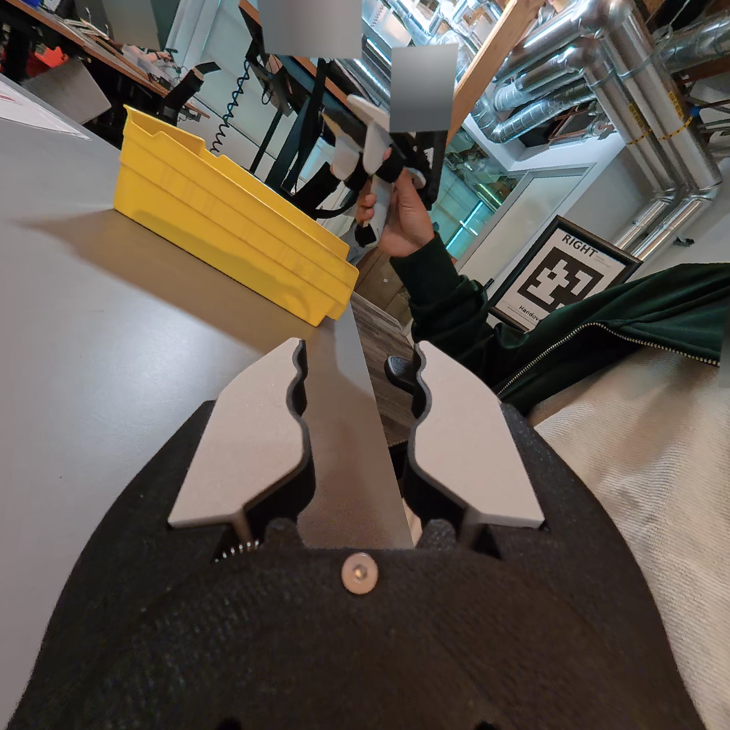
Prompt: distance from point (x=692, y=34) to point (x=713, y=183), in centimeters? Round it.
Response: About 96 centimeters.

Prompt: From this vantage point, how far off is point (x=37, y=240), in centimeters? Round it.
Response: Looks like 23 centimeters.

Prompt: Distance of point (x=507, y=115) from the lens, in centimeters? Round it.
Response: The depth is 349 centimeters.

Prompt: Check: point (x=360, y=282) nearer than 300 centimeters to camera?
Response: no

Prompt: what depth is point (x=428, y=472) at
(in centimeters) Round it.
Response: Its depth is about 7 centimeters.

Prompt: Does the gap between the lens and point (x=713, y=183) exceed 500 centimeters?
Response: no

